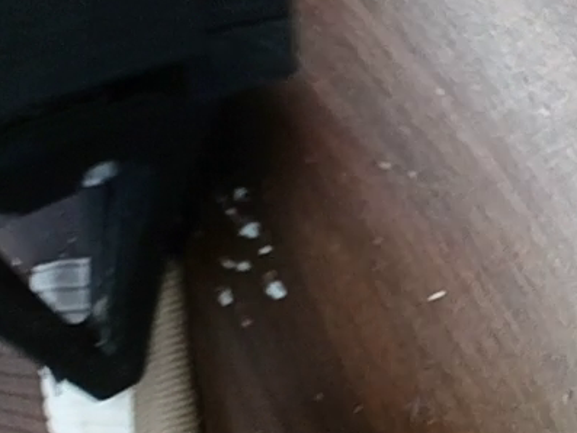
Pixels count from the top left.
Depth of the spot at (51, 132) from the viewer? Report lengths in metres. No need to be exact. 0.06
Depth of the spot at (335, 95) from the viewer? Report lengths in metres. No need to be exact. 0.11
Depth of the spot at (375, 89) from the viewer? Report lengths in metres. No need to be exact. 0.10
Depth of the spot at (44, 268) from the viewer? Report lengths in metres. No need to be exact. 0.13
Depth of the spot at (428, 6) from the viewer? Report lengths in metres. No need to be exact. 0.10
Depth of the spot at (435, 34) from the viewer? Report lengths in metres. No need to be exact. 0.10
